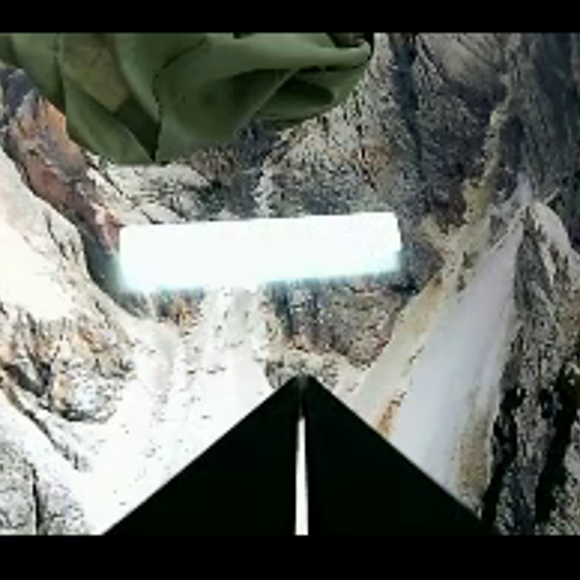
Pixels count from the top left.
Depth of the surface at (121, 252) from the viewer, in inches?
It's 20 in away.
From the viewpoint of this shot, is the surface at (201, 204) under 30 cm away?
no
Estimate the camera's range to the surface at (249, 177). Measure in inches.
Roughly 23 in from the viewpoint.
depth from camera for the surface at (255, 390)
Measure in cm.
Close to 51 cm.
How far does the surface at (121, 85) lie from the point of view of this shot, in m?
Estimated at 0.54 m.
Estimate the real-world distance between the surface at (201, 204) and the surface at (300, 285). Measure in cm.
10 cm
